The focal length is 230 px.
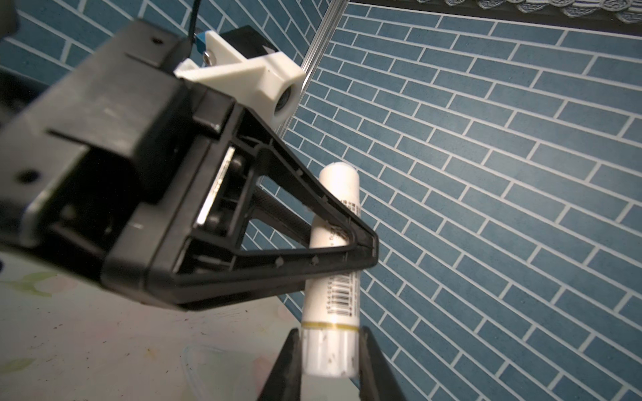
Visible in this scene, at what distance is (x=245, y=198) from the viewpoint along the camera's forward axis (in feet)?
0.265

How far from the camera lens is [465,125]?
51.3cm

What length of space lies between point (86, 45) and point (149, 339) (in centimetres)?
47.8

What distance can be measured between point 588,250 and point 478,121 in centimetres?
29.7

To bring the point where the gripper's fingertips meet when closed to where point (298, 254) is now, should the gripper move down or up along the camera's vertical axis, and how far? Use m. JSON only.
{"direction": "up", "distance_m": 0.035}

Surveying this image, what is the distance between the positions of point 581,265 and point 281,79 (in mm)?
565

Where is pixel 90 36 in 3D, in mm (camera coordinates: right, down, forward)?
(-403, -277, 387)

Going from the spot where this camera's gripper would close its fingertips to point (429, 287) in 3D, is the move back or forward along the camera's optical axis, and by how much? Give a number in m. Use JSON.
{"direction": "forward", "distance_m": 0.412}

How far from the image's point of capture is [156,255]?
54 mm

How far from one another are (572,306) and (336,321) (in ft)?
1.763

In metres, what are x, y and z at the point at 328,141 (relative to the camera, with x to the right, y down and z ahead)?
(0.008, -0.194, 0.686)

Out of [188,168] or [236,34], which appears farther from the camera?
[236,34]

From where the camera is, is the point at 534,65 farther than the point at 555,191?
Yes

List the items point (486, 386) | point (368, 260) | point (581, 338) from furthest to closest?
point (486, 386), point (581, 338), point (368, 260)

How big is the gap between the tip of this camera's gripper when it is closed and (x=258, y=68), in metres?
0.129

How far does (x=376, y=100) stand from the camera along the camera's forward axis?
62.8 centimetres

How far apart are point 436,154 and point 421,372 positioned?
0.456m

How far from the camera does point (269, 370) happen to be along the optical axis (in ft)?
1.451

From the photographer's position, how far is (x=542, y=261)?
0.421 metres

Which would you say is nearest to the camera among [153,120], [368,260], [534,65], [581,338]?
[153,120]

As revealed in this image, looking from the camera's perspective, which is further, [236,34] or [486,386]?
[486,386]

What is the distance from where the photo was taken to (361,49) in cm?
67.1

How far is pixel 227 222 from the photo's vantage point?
0.073m

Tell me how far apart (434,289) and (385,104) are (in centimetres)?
45.4

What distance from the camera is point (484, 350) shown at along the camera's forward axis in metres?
0.445

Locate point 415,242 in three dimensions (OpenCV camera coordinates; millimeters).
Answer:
(208, 70, 533)

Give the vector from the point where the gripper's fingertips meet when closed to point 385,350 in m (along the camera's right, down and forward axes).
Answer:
(0.140, 0.258, 0.438)
